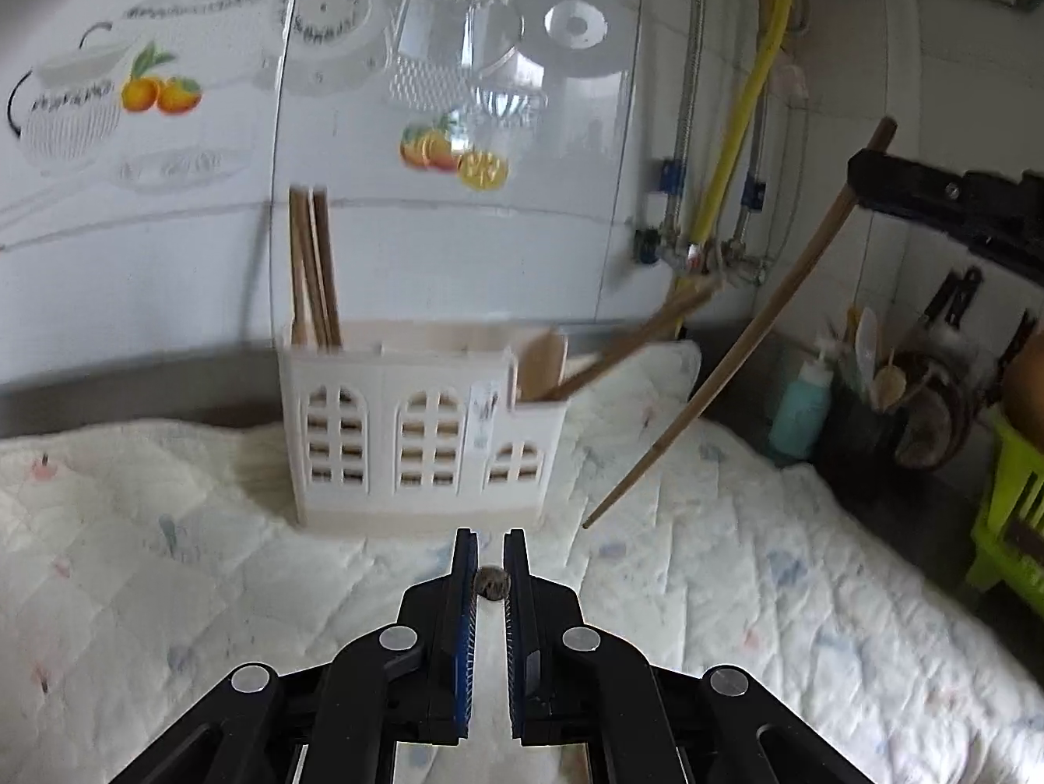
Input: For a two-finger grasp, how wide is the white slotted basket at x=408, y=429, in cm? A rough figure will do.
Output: 19 centimetres
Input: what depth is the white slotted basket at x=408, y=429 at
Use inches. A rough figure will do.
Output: 12 inches
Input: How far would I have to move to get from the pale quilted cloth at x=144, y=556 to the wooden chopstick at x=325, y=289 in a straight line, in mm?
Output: 233 millimetres
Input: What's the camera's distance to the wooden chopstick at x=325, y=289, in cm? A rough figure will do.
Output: 24 centimetres
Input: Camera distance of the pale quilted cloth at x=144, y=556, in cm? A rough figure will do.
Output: 27 centimetres
